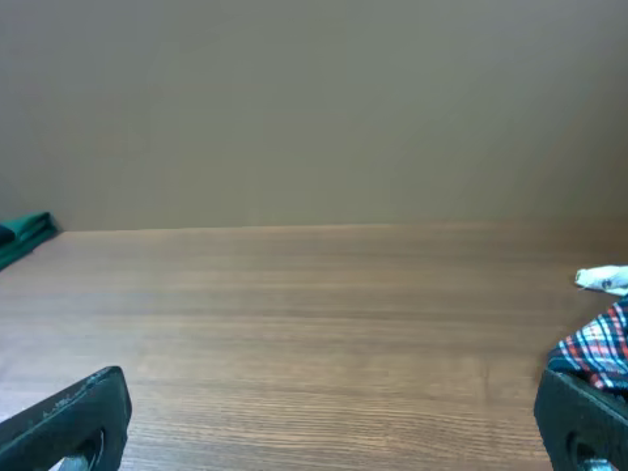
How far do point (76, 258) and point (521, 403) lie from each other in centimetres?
59.6

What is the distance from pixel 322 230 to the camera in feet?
2.029

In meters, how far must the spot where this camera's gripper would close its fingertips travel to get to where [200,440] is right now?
0.265

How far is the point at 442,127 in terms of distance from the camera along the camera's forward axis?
547 millimetres

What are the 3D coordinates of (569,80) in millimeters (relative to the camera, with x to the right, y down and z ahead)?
(313, -190, 495)

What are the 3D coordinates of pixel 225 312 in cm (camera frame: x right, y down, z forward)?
(-9.3, 8.2, 46.1)

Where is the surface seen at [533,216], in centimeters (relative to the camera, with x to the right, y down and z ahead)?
(31.0, -2.7, 57.9)

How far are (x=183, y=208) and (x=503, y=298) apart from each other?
478 millimetres

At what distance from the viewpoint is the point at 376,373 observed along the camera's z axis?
35.2 cm

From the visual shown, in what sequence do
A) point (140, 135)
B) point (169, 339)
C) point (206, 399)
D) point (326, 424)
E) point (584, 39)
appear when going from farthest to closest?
point (140, 135) > point (584, 39) > point (169, 339) > point (206, 399) > point (326, 424)

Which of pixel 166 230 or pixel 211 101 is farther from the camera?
pixel 166 230

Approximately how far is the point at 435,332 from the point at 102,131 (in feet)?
1.774

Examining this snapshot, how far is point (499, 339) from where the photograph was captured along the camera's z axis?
0.368 metres

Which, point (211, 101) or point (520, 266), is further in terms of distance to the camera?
point (211, 101)

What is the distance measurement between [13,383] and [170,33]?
43.0cm

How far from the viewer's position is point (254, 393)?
0.351m

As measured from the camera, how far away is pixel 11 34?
0.590 meters

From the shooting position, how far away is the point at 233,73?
22.12 inches

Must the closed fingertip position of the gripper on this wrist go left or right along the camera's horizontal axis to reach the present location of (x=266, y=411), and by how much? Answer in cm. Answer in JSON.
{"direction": "left", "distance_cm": 4.3}

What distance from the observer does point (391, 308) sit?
1.413 feet

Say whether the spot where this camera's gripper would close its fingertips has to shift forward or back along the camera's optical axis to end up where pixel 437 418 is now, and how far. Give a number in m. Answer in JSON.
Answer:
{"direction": "forward", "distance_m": 0.209}

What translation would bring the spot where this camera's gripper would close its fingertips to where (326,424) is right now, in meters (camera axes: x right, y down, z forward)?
(0.003, 0.105, 0.218)

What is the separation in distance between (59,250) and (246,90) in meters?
0.377

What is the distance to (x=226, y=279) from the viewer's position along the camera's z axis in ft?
1.722

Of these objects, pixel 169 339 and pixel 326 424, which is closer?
pixel 326 424

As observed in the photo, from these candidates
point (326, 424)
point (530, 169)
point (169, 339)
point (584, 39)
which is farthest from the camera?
point (530, 169)

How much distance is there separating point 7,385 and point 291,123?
41.8 cm
